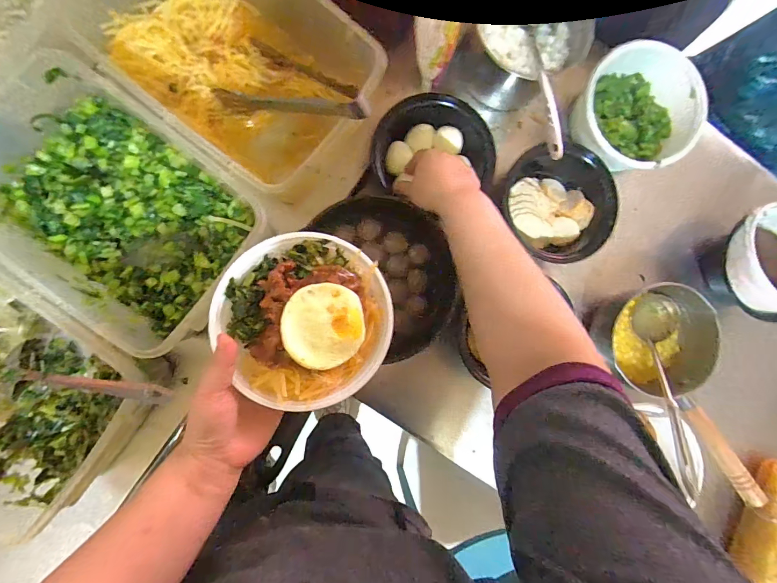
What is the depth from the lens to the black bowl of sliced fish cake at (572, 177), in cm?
54.5
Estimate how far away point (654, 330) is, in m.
0.50
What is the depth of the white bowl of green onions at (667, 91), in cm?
53.5
